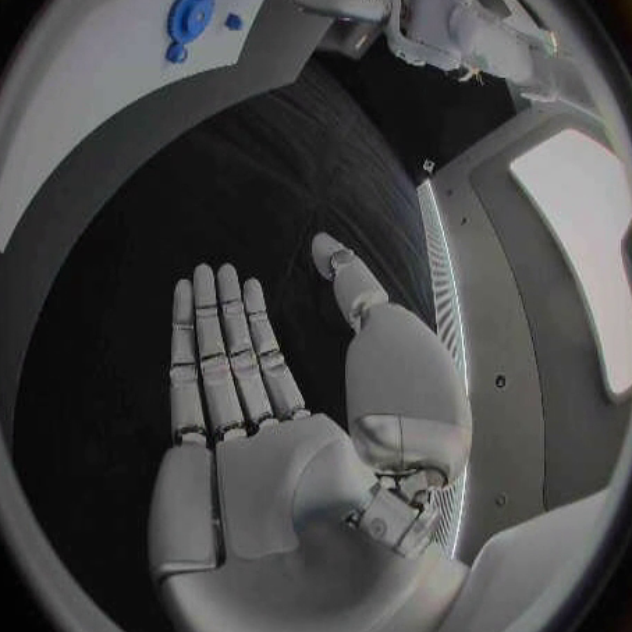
Prompt: From the surface at (238, 177), how far is the surface at (159, 309)? [millimetres]
Response: 490mm

Prompt: quick q: the surface at (159, 309) farther from cam than the surface at (194, 134)? True or false?
Response: false

Prompt: Compute the depth of the surface at (478, 277) in camera coordinates. [millimetres]
Response: 1382mm

Prompt: Camera distance of the surface at (447, 145)? [millimetres]
Response: 1925mm

Prompt: Can you tell how far the surface at (350, 190) is from the camera? [millimetres]
Response: 1123mm

Prompt: Say whether the surface at (238, 177) is located less than 300mm from the camera that shot this. True or false?
Response: false

Prompt: What's the camera's distance to the surface at (301, 263)? [millimetres]
Response: 729mm

Prompt: How far would I have to move to get from the surface at (447, 145) to the surface at (194, 134) in a straight line? [millimetres]
Response: 3179mm

